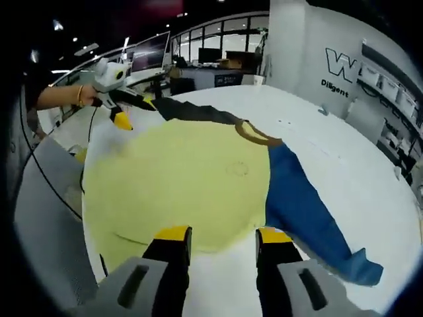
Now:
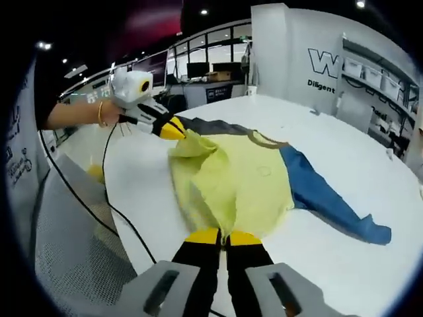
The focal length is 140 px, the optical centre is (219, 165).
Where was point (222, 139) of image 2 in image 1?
[203, 126]
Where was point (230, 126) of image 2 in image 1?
[219, 113]
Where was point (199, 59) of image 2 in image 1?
[213, 46]
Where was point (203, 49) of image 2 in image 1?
[219, 37]
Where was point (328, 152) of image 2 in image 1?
[330, 157]
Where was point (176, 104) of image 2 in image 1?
[181, 87]
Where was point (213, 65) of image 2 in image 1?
[227, 52]
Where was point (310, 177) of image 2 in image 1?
[298, 186]
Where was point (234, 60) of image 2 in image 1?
[249, 50]
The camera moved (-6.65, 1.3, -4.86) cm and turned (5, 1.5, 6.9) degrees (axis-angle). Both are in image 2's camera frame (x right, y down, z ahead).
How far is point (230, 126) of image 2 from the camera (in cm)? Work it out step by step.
Same point in image 1: (219, 113)
Lens distortion: small
Without the rotation = (219, 113) rotated by (-5, -1.5, -6.9) degrees = (210, 127)
Parallax in x = 210 - 230 = -20 px
Pixels from centre = 210 - 219 = -9 px
Depth = (focal length * move right - pixels from centre * move ahead) / parallax = (140 * (-6.65) - (-9) * (-4.86)) / (-20) = (-931 - 43.74) / (-20) = -974.74 / (-20) = 48.7 cm
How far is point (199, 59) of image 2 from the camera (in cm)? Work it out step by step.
Same point in image 1: (213, 46)
Lens distortion: too large to triangulate
Depth by eye ~ 371.1 cm
